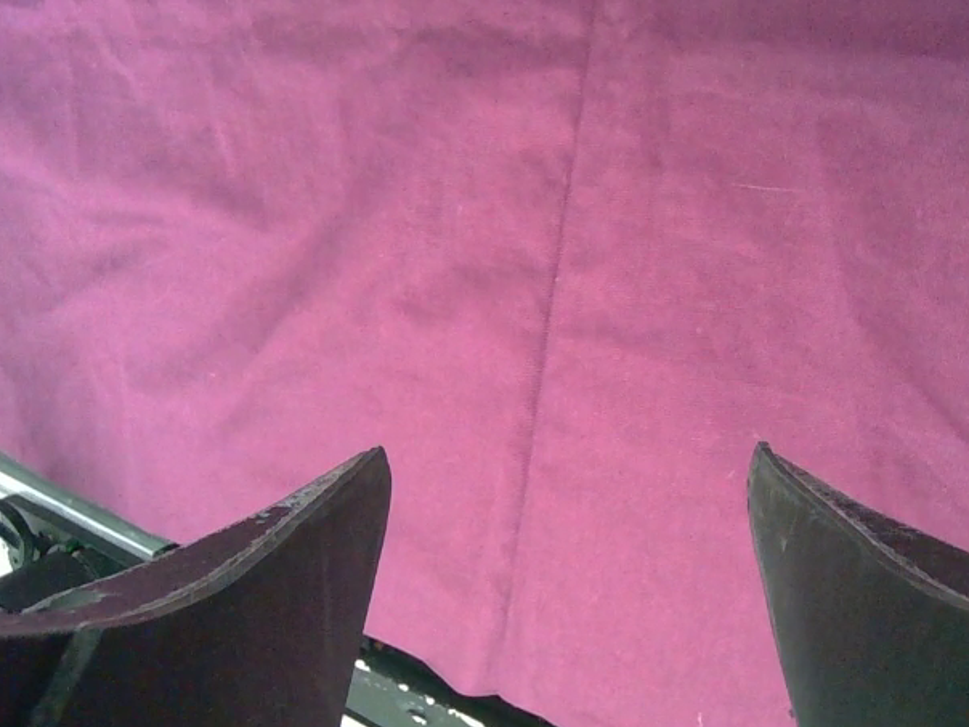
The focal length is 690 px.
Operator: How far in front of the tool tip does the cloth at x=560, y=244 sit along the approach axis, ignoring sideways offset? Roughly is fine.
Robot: About 14 centimeters, forward only.
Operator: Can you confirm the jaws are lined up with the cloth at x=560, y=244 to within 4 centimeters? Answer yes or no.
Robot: No
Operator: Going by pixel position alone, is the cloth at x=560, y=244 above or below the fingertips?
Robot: In the picture, the cloth at x=560, y=244 is above the fingertips.
